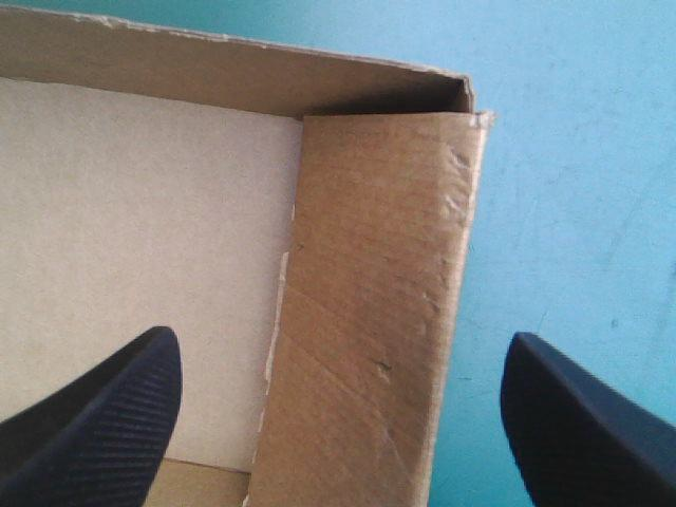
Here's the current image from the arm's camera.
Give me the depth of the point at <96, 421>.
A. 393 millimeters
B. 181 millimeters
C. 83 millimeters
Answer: C. 83 millimeters
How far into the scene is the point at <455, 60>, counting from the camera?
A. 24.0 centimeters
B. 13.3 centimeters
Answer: A. 24.0 centimeters
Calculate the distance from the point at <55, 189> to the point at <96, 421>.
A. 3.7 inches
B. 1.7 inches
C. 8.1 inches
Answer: C. 8.1 inches
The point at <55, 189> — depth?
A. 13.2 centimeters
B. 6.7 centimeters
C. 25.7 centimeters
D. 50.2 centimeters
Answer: C. 25.7 centimeters
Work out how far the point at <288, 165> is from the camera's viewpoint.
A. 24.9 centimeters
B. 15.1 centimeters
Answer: A. 24.9 centimeters
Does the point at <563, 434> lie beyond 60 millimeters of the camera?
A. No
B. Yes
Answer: B. Yes
